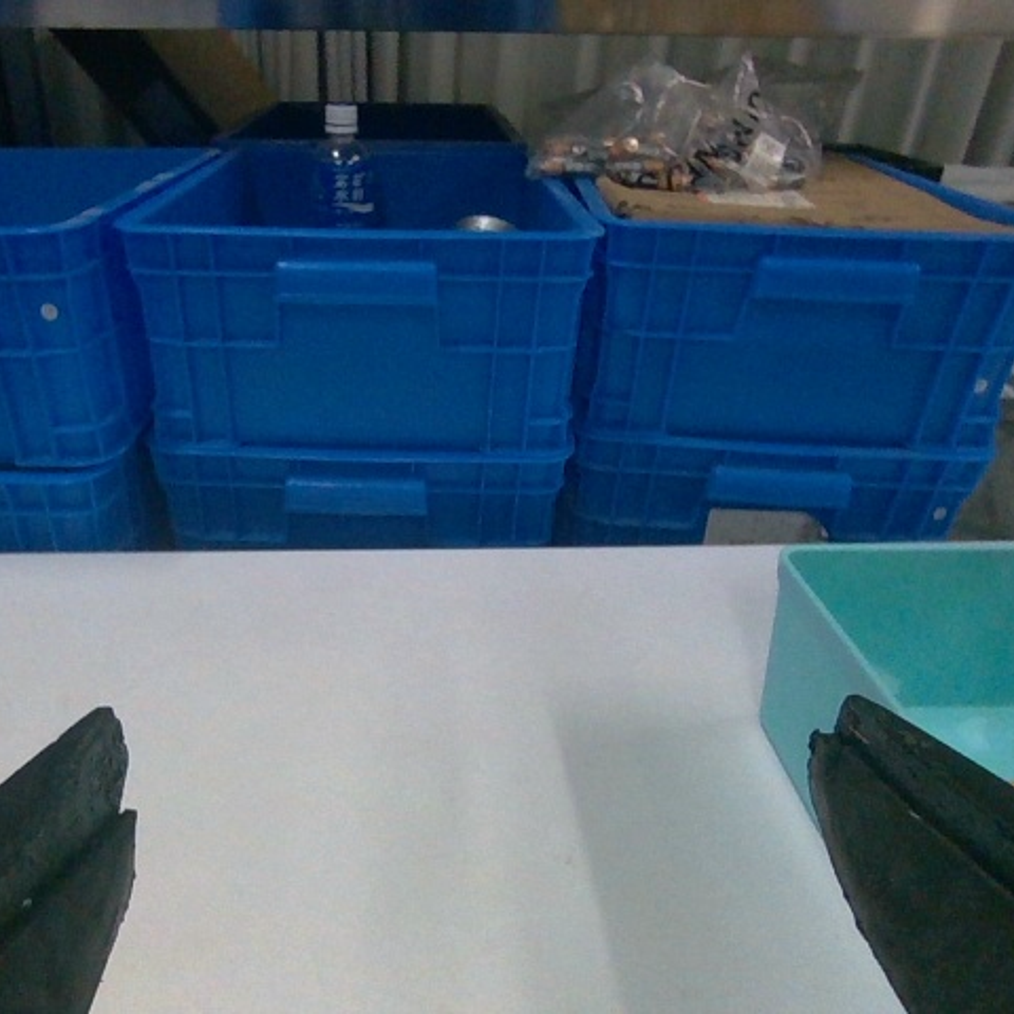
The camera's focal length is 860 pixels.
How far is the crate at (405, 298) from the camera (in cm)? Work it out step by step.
Real size ≈ 29.0 cm
Endpoints: (142, 298), (579, 298)
Apparent size = 579 - 142 = 437 px
Depth = focal length × real size / apparent size = 860 × 29.0 / 437 = 57.1 cm
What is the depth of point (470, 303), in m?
0.562
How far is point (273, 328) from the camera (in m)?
0.574
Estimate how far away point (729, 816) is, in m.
0.400
